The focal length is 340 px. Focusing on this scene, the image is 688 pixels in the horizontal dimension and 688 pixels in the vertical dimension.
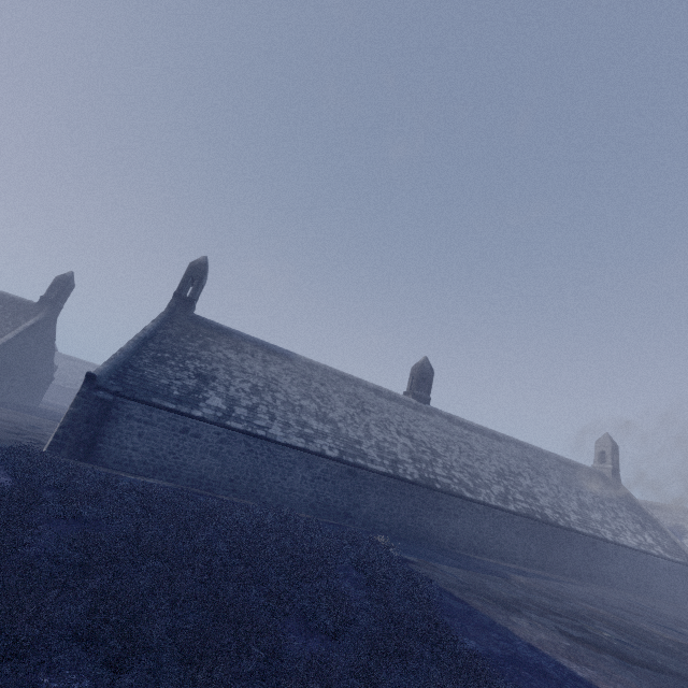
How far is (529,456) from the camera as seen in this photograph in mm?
29531

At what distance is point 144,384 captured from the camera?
1554 cm

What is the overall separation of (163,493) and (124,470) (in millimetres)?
5887

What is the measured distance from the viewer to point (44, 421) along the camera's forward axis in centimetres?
2380

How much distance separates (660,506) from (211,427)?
5452 cm

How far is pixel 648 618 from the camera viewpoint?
15281 millimetres

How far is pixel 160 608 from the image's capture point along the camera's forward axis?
412cm

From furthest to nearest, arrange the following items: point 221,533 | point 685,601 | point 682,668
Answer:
1. point 685,601
2. point 682,668
3. point 221,533

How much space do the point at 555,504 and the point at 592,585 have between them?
470 cm

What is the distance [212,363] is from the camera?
752 inches

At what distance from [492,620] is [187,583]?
776 cm

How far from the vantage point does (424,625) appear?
19.8 ft

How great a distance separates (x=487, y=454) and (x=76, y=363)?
261 feet

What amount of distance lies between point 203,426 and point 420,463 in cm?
1254

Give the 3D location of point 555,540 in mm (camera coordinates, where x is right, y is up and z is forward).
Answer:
(13538, -12574, 22047)

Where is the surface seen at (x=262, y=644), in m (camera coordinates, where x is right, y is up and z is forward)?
(-0.92, -3.42, 3.92)

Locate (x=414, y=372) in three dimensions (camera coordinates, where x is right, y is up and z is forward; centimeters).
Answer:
(595, -241, 2908)

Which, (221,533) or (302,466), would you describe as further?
(302,466)

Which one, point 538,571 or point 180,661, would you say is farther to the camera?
point 538,571

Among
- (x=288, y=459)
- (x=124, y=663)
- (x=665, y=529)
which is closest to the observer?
(x=124, y=663)

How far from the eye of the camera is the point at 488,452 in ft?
87.2

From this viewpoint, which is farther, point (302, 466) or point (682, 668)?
point (302, 466)

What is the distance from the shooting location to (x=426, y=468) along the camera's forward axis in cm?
2050
